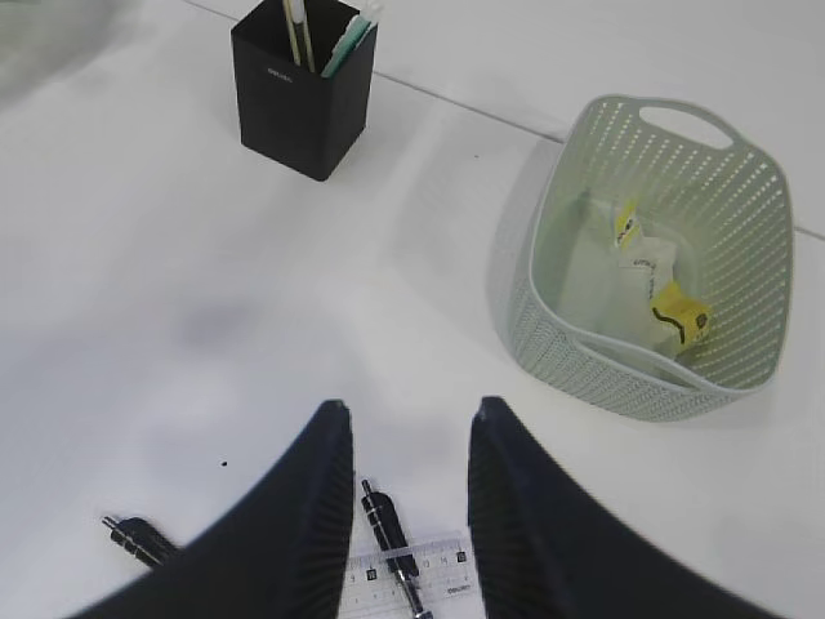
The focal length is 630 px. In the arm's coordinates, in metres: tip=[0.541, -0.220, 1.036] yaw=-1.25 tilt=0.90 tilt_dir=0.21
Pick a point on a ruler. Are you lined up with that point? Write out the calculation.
Ruler: at (406, 568)
Going straight down, the gripper lands at: (335, 540)
Error right in the picture ≈ 0.037 m
Error up in the picture ≈ -0.015 m
Picture right, in the arm's axes = (cos(yaw), sin(yaw)) = (cos(-1.25), sin(-1.25)) = (0.315, -0.949)
Picture up, in the arm's axes = (-sin(yaw), cos(yaw)) = (0.949, 0.315)
Move = error right · picture right + error up · picture up = 0.037 · (0.315, -0.949) + (-0.015) · (0.949, 0.315) = (-0.003, -0.040) m
New position = tip + move = (0.541, -0.220) + (-0.003, -0.040) = (0.538, -0.260) m
Length of the move = √((-0.003)² + (-0.040)²) = 0.040 m
Lined up (within 0.02 m)? 0.040 ≥ 0.02, so no
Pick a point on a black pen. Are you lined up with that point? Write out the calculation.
Black pen: at (388, 522)
Going straight down, the gripper lands at: (335, 540)
Error right in the picture ≈ 0.028 m
Error up in the picture ≈ 0.009 m
Picture right, in the arm's axes = (cos(yaw), sin(yaw)) = (cos(-1.25), sin(-1.25)) = (0.315, -0.949)
Picture up, in the arm's axes = (-sin(yaw), cos(yaw)) = (0.949, 0.315)
Move = error right · picture right + error up · picture up = 0.028 · (0.315, -0.949) + 0.009 · (0.949, 0.315) = (0.017, -0.024) m
New position = tip + move = (0.541, -0.220) + (0.017, -0.024) = (0.558, -0.244) m
Length of the move = √(0.017² + (-0.024)²) = 0.029 m
Lined up (within 0.02 m)? 0.029 ≥ 0.02, so no
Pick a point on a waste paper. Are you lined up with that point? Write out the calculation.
Waste paper: at (651, 276)
Going straight down, the gripper lands at: (335, 540)
Error right in the picture ≈ 0.225 m
Error up in the picture ≈ 0.180 m
Picture right, in the arm's axes = (cos(yaw), sin(yaw)) = (cos(-1.25), sin(-1.25)) = (0.315, -0.949)
Picture up, in the arm's axes = (-sin(yaw), cos(yaw)) = (0.949, 0.315)
Move = error right · picture right + error up · picture up = 0.225 · (0.315, -0.949) + 0.180 · (0.949, 0.315) = (0.242, -0.157) m
New position = tip + move = (0.541, -0.220) + (0.242, -0.157) = (0.783, -0.377) m
Length of the move = √(0.242² + (-0.157)²) = 0.288 m
Lined up (within 0.02 m)? 0.288 ≥ 0.02, so no
